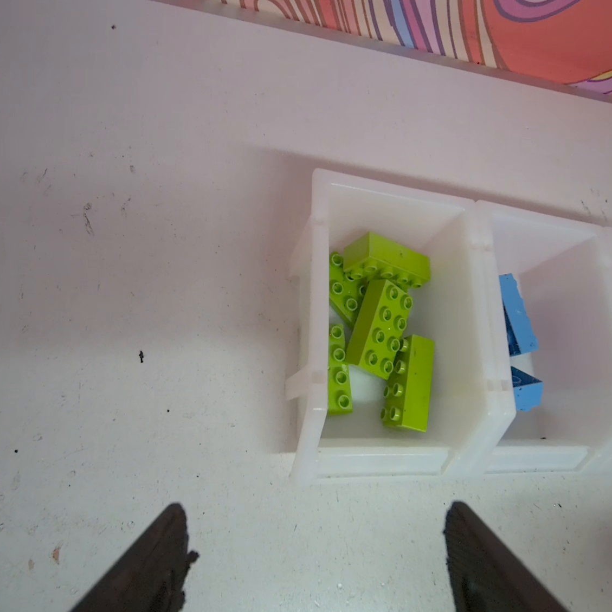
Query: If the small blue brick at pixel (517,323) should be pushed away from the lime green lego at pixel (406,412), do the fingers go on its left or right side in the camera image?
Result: Left
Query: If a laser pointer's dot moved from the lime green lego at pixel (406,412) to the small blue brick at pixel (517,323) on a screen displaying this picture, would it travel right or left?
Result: Right
